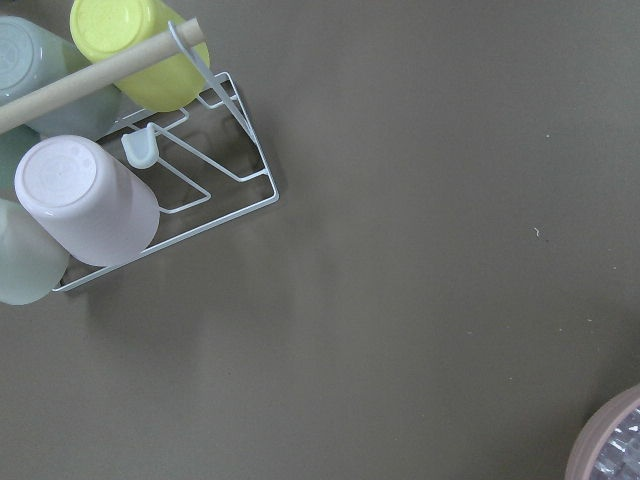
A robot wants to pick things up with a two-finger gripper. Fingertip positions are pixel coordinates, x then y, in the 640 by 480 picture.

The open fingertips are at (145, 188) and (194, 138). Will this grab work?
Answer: Yes

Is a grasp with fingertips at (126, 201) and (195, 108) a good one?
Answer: Yes

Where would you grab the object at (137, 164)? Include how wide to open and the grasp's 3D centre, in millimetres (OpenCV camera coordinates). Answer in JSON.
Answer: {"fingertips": [[143, 202], [196, 119]], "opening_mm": 64, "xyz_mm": [-98, -54, 304]}

